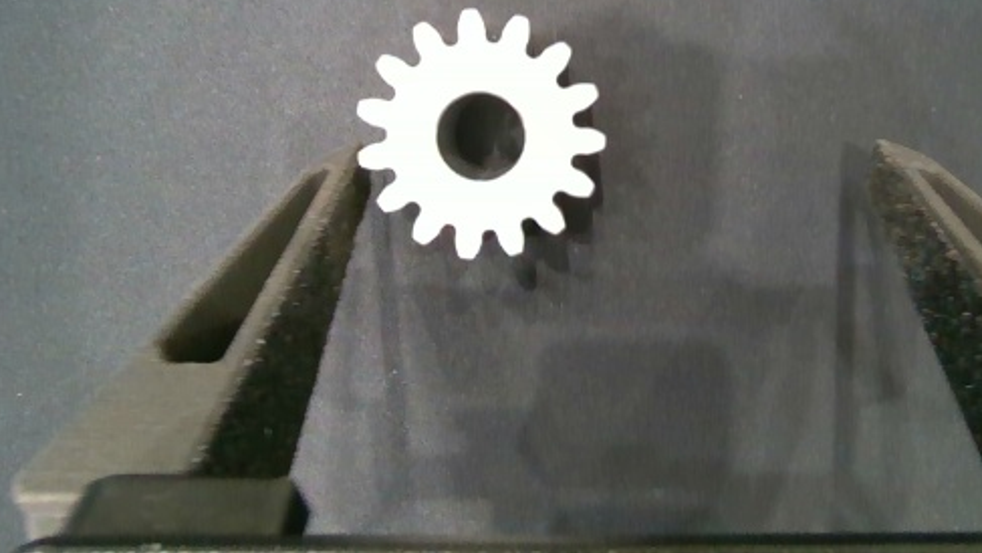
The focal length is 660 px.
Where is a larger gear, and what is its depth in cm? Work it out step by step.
Position in the image: (470, 69)
Edges: (465, 11), (491, 229)
Apparent size = √((491 - 465)² + (229 - 11)²) = 220 px
Physical size ≈ 3.7 cm
Distance = focal length · physical size / apparent size = 660 · 3.7 / 220 = 11.1 cm
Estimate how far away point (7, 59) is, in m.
0.132
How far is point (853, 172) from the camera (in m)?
0.138
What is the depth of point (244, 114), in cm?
13.4
